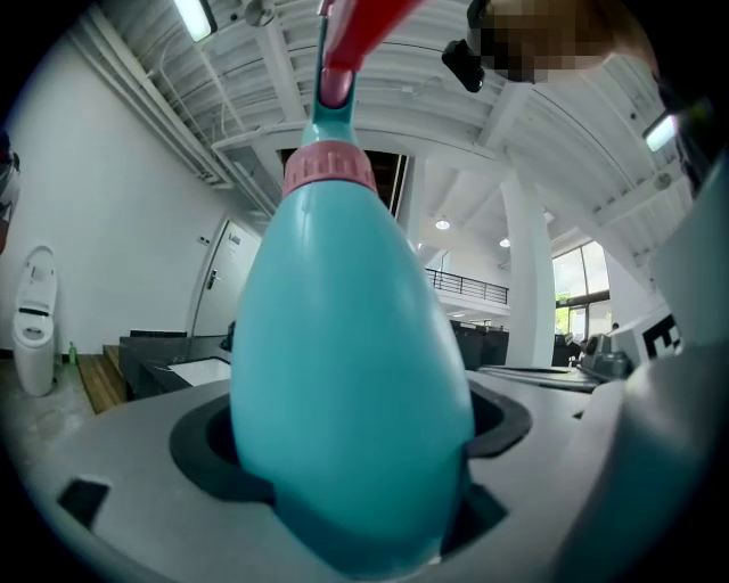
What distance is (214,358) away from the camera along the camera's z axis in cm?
64.2

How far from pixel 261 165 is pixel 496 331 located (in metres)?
3.159

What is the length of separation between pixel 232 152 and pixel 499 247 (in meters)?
8.802

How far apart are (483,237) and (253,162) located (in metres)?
7.965

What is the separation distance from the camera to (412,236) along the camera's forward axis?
109.0 centimetres

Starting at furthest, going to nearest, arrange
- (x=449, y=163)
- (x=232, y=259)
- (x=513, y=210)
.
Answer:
(x=232, y=259)
(x=449, y=163)
(x=513, y=210)

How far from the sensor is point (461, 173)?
12.928ft

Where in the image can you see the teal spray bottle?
(347,377)

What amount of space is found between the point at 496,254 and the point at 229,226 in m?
8.717

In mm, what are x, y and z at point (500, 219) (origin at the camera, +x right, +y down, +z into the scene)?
(4943, -2608, 5003)

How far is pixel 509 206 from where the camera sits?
1.099 m

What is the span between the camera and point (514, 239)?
104.6 centimetres

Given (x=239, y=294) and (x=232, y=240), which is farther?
(x=239, y=294)

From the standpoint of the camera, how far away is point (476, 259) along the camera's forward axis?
6214mm

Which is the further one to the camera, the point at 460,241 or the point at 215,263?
the point at 460,241

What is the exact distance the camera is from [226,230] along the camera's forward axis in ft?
7.471

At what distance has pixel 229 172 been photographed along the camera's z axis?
163.1cm

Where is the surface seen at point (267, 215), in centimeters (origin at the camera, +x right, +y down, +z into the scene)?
(-171.6, -132.9, 265.6)
